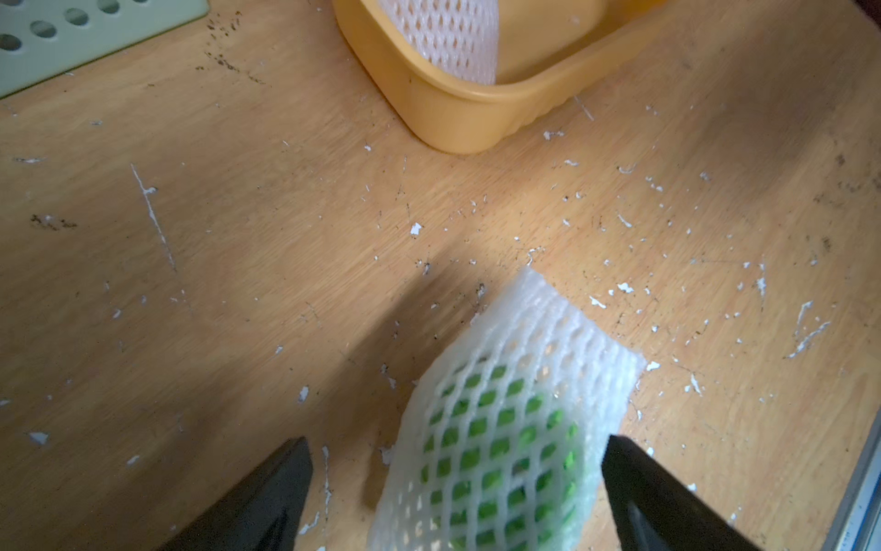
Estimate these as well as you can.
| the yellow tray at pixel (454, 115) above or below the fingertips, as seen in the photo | above |
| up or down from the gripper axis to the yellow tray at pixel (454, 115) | up |
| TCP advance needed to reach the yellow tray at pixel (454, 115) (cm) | 11.2 |
